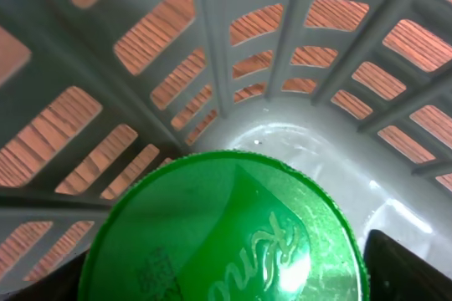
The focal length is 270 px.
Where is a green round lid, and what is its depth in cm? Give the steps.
Location: (226, 230)
Opposite edges: (103, 226), (348, 226)
Size in the image = 348 - 103 = 245 px
Actual size ≈ 5.9 cm
Distance = focal length × actual size / size in the image = 270 × 5.9 / 245 = 6.5 cm
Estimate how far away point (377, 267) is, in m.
0.078
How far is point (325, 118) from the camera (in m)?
0.145
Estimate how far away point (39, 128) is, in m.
0.176
